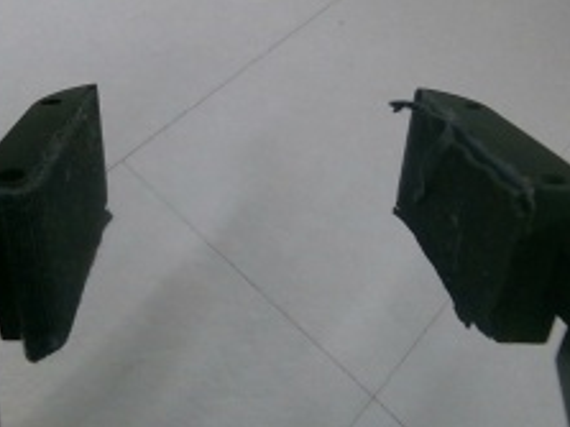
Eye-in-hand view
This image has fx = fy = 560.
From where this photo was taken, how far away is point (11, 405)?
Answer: around 12 cm
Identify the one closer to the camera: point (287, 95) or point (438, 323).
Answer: point (438, 323)
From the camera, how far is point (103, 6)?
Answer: around 19 cm
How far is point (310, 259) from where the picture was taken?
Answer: around 15 cm
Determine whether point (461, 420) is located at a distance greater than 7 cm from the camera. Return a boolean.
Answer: true
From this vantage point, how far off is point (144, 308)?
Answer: around 14 cm
